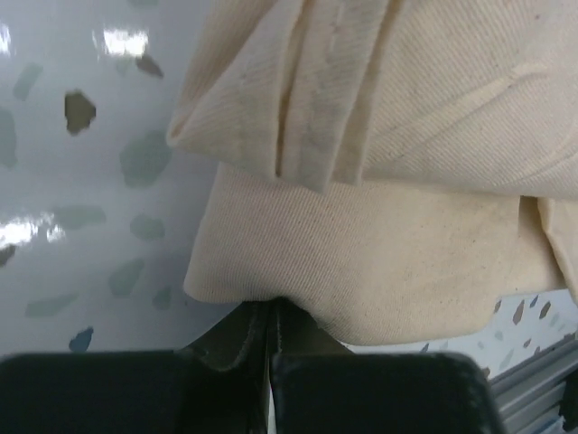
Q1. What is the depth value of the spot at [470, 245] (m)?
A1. 0.125 metres

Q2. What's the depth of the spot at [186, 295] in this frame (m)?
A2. 0.137 metres

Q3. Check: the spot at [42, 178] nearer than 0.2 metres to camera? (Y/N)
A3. Y

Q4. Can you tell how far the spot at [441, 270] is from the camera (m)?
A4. 0.122 metres

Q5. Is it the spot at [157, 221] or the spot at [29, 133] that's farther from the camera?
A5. The spot at [157, 221]

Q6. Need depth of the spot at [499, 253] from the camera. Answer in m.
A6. 0.132 metres

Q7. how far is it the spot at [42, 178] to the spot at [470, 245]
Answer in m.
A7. 0.142 metres

